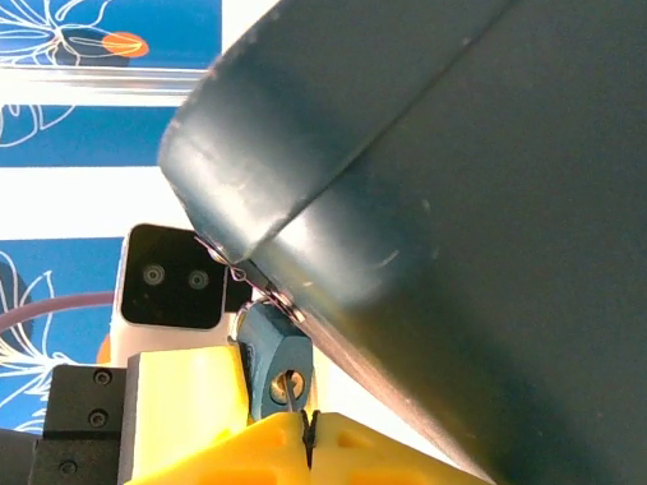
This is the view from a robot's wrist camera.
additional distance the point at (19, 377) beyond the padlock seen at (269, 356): 55.6 cm
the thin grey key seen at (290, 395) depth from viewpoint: 11.5 cm
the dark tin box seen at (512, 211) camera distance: 5.7 cm
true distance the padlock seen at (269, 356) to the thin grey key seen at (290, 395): 1.1 cm
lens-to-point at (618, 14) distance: 5.6 cm
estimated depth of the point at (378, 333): 6.3 cm
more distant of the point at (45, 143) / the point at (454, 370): the point at (45, 143)
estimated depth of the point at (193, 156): 5.9 cm
